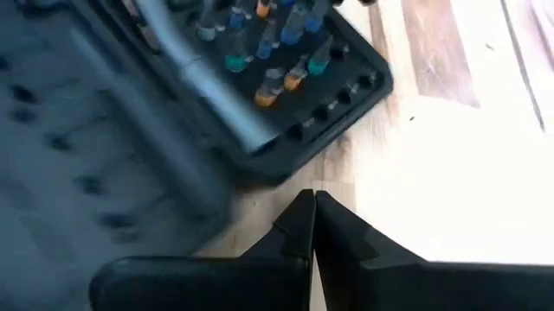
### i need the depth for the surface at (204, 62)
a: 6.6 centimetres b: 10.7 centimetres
b

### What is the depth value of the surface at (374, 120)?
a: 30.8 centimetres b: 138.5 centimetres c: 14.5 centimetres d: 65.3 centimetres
c

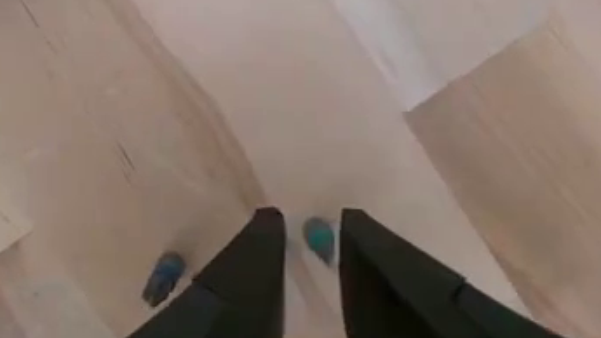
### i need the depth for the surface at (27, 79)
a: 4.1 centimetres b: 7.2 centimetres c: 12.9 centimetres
c

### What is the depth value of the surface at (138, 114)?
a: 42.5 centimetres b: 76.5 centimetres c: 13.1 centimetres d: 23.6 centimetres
c

